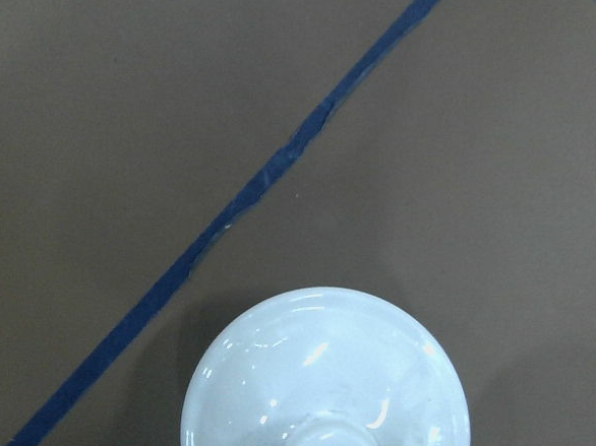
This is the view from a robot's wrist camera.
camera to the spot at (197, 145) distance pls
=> approximately 21 centimetres
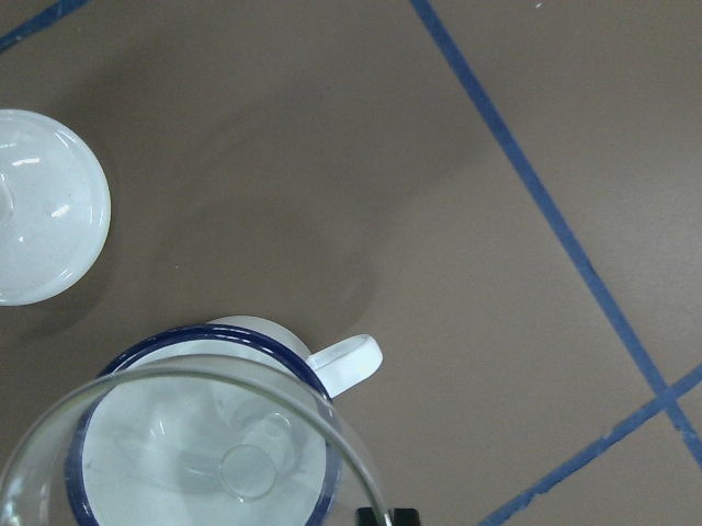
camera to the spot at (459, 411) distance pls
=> approximately 29 centimetres
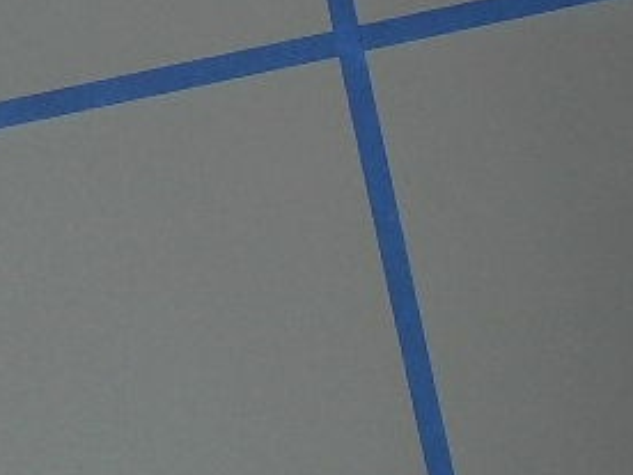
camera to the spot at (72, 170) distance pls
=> approximately 38 centimetres
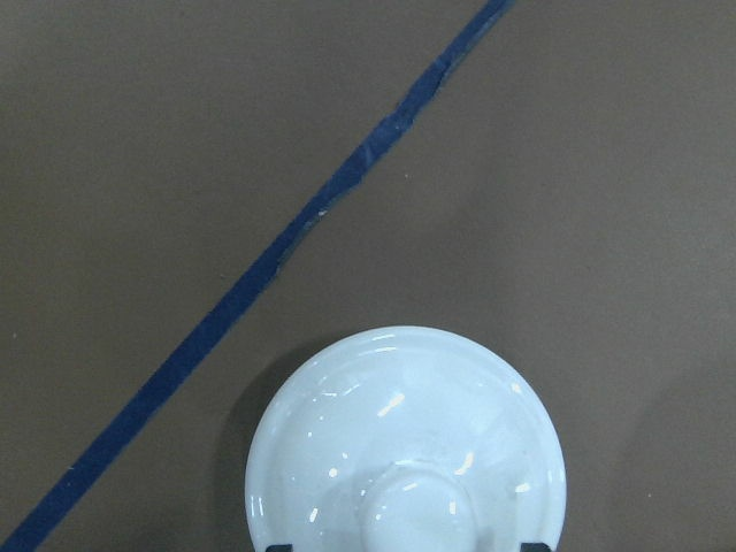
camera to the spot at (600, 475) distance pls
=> approximately 19 centimetres
